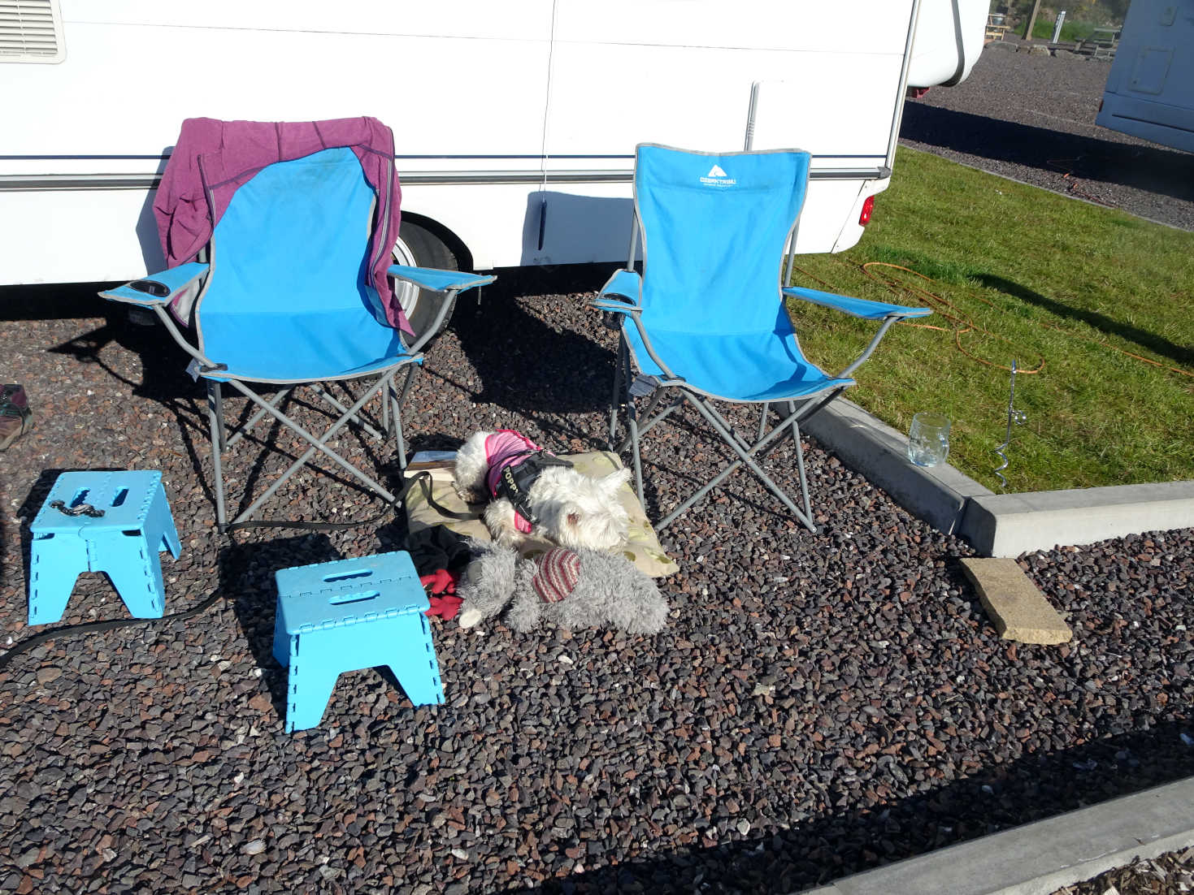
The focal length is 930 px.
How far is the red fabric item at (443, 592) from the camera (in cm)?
258.6
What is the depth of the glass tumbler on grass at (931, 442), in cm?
335.7
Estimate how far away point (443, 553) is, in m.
2.699
